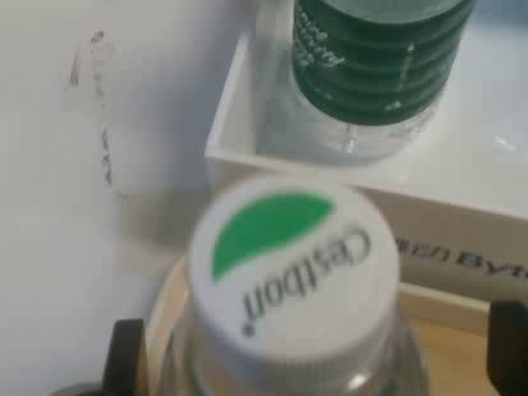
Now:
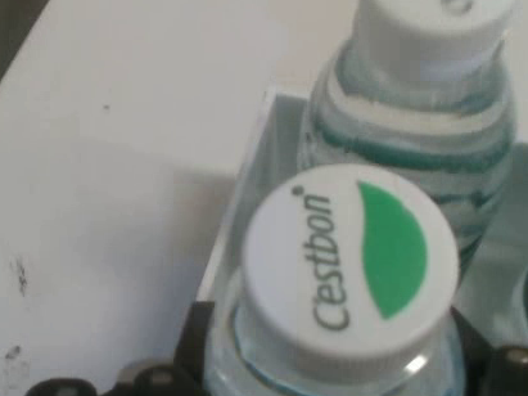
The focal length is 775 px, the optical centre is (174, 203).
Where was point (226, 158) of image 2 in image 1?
out of view
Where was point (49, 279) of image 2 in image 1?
out of view
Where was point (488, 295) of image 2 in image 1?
out of view
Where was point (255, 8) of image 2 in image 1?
out of view
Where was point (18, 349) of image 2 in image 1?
[101, 35]
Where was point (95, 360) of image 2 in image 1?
[173, 38]
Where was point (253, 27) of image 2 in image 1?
out of view
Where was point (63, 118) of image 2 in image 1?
out of view
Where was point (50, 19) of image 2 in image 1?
out of view
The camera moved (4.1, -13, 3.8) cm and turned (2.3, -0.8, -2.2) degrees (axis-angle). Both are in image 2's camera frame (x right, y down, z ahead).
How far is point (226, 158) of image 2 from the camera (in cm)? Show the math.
Match in image 1: out of view, so can't triangulate
Estimated depth ≈ 36.8 cm
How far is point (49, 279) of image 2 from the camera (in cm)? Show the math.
Match in image 1: out of view, so can't triangulate
Estimated depth ≈ 35.1 cm
